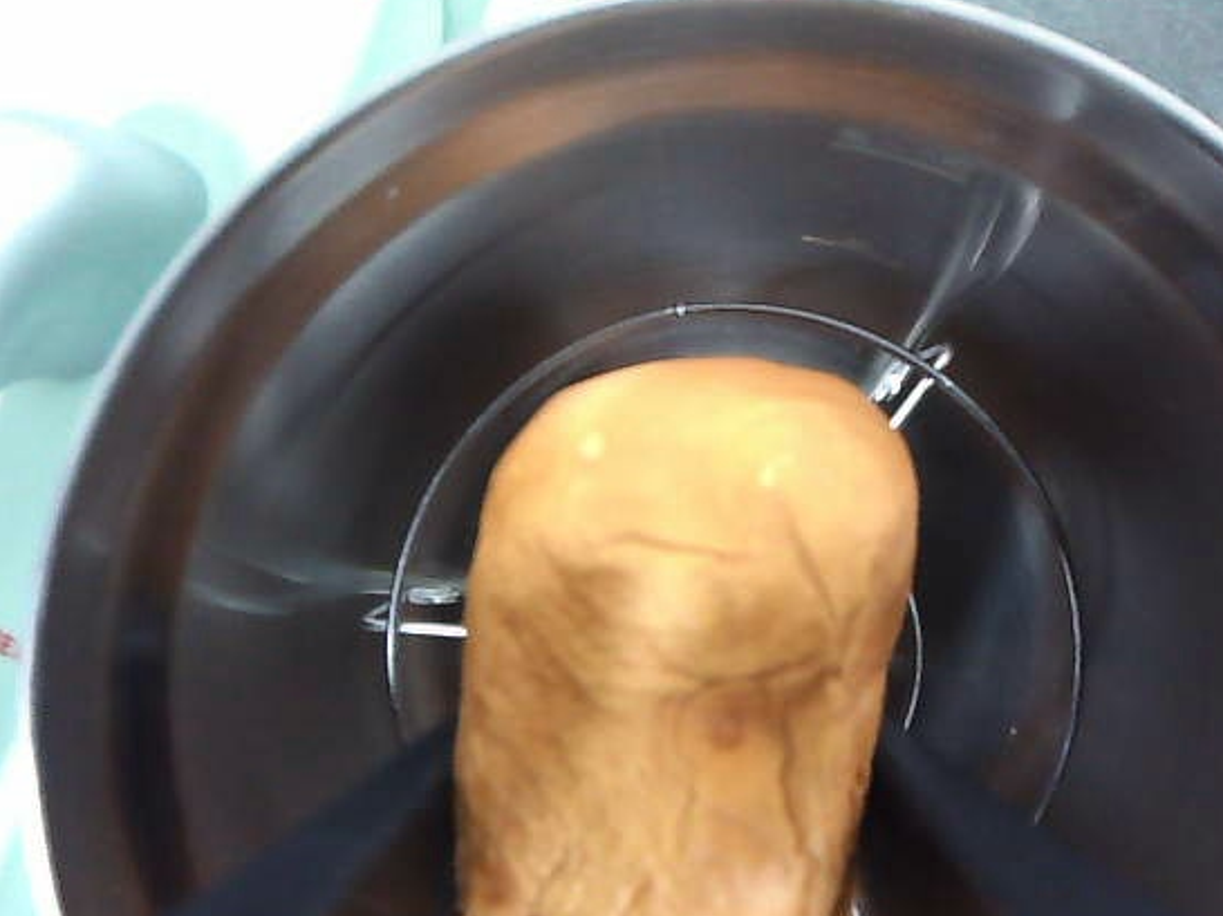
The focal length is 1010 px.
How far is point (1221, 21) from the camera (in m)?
0.237
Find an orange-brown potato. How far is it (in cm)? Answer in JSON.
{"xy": [688, 684], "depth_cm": 9.1}
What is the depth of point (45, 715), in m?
0.103
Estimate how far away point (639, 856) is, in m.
0.095
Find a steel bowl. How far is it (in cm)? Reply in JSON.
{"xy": [260, 415], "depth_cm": 11.4}
